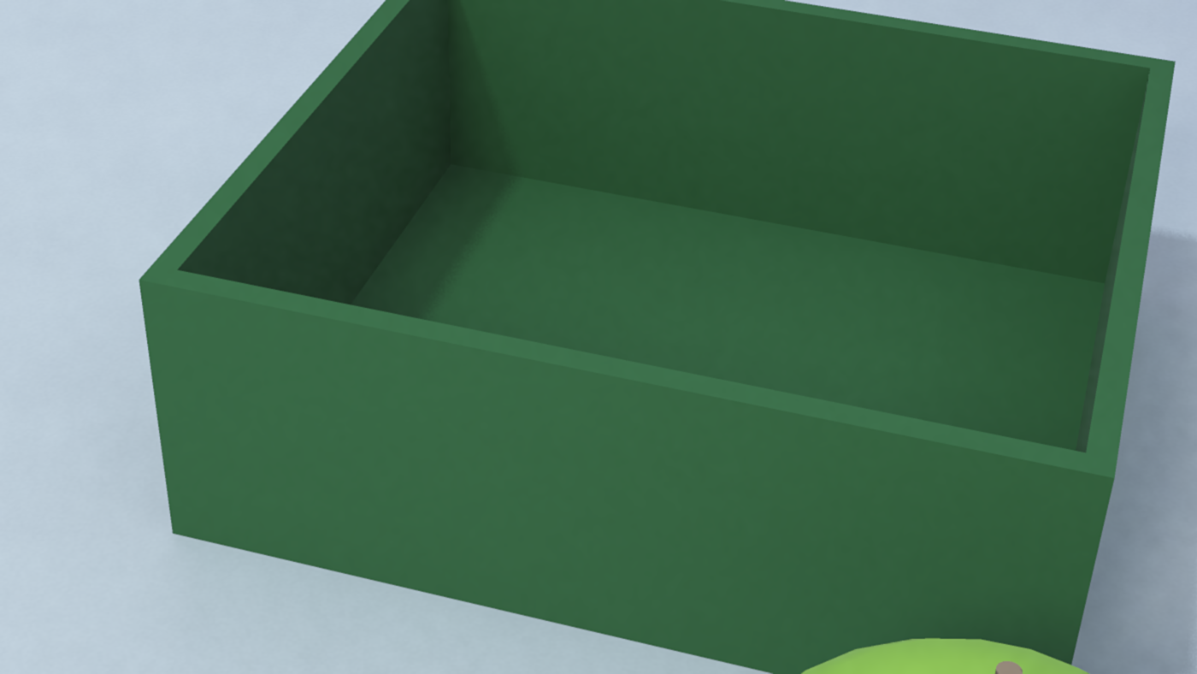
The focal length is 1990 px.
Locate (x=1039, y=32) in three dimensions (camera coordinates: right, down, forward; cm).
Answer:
(9.8, -6.8, 44.3)

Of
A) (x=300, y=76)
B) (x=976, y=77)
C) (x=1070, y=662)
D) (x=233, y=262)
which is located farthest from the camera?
(x=300, y=76)

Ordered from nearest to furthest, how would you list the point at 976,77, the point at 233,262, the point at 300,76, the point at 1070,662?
the point at 1070,662 < the point at 233,262 < the point at 976,77 < the point at 300,76

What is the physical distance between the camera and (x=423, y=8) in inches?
13.89

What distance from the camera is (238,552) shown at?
298 mm

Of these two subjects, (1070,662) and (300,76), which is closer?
(1070,662)

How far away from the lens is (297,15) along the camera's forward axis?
0.440 metres

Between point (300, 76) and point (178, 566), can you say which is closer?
point (178, 566)

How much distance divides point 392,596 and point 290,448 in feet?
0.089

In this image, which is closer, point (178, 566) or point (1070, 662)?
point (1070, 662)

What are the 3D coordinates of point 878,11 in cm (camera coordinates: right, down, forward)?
(6.3, -7.3, 44.9)

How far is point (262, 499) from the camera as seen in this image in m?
0.291

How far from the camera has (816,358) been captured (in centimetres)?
33.6

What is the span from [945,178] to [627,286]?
60 mm

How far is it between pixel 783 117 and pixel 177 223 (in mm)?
114

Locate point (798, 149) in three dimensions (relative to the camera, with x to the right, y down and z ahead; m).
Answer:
(0.036, -0.034, 0.360)

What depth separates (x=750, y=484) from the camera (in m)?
0.262

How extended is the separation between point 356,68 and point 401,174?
35mm

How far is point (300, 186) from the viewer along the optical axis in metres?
0.314

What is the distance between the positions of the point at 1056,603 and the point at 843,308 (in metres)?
0.100

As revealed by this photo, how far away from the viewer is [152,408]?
32.6cm

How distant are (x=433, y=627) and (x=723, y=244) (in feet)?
0.355

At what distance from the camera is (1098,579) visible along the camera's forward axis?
0.298 meters
